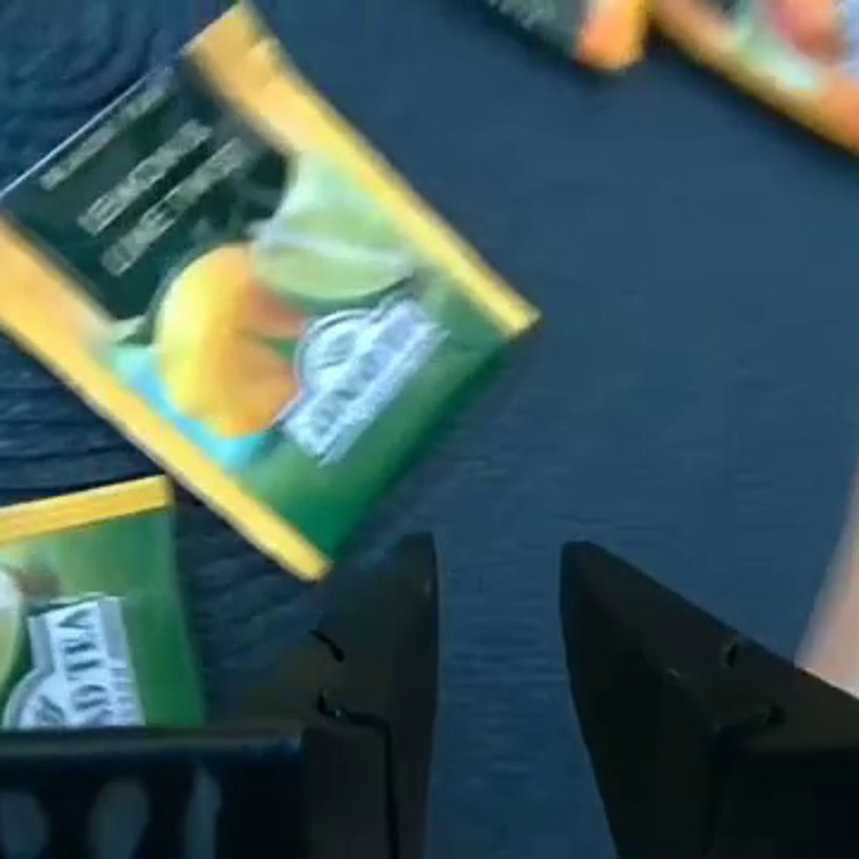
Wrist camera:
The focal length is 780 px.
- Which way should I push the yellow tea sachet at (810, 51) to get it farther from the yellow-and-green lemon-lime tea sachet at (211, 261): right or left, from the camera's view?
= right
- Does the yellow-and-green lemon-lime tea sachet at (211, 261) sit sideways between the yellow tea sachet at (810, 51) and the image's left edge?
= yes
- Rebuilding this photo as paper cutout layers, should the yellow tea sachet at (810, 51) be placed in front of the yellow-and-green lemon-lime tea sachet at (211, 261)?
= no
